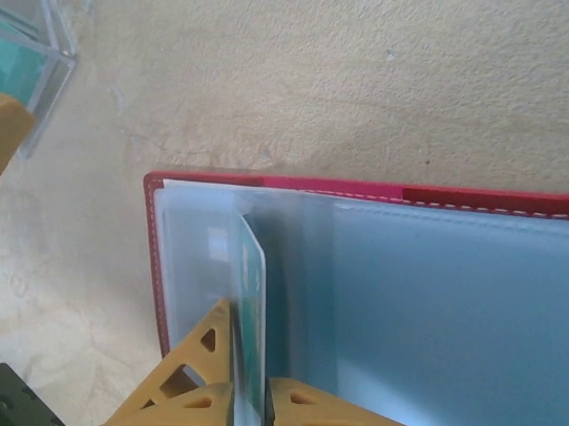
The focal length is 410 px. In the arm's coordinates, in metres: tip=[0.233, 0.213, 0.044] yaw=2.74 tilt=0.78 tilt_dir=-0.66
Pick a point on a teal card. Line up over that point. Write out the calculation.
Teal card: at (252, 273)
Spot straight below the gripper: (324, 352)
Offset right in the picture ≈ -0.015 m
Offset up in the picture ≈ 0.022 m
Picture right, in the arm's axes = (cos(yaw), sin(yaw)) = (cos(2.74), sin(2.74)) = (-0.920, 0.391)
Picture up, in the arm's axes = (-sin(yaw), cos(yaw)) = (-0.391, -0.920)
Move = offset right × picture right + offset up × picture up = -0.015 × (-0.920, 0.391) + 0.022 × (-0.391, -0.920) = (0.005, -0.026) m
Target = tip + move = (0.233, 0.213) + (0.005, -0.026) = (0.238, 0.187) m
Length of the move = √(0.005² + (-0.026)²) = 0.026 m
Lined up already (within 0.02 m)? 0.026 ≥ 0.02, so no
